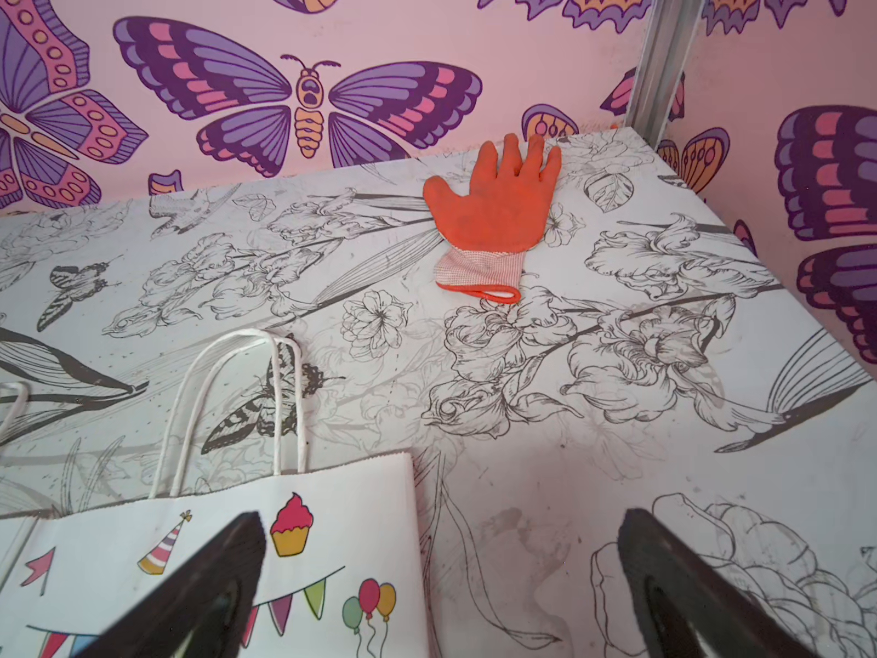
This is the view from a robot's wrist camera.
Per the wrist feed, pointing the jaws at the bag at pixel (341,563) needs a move down.
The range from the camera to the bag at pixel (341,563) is 18 centimetres.
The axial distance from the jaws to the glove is 27 centimetres.
